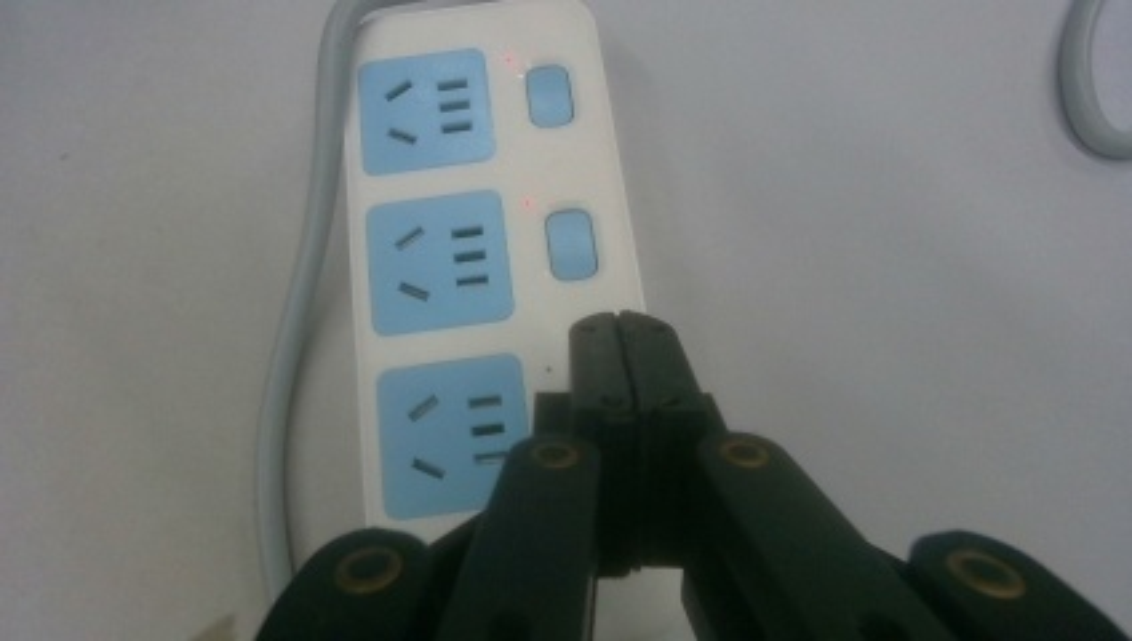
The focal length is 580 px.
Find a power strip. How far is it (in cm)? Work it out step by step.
Pixel: (492, 255)
Opposite edges: (354, 276), (634, 260)
Apparent size = sqrt((634 - 354)^2 + (276 - 260)^2) = 280 px
Actual size: about 6.8 cm
Depth = focal length * actual size / apparent size = 580 * 6.8 / 280 = 14.1 cm
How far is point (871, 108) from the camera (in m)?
0.180
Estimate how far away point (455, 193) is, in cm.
14.5
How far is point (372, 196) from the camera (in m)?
0.144
